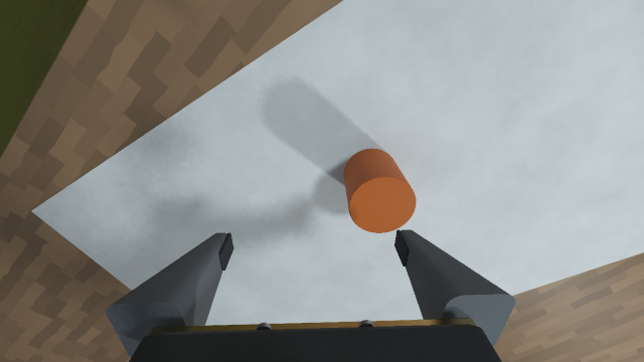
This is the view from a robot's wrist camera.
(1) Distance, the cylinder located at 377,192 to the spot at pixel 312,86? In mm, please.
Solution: 100 millimetres
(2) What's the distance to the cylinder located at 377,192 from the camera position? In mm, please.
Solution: 189 millimetres
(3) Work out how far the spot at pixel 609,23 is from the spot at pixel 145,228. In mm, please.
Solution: 439 millimetres
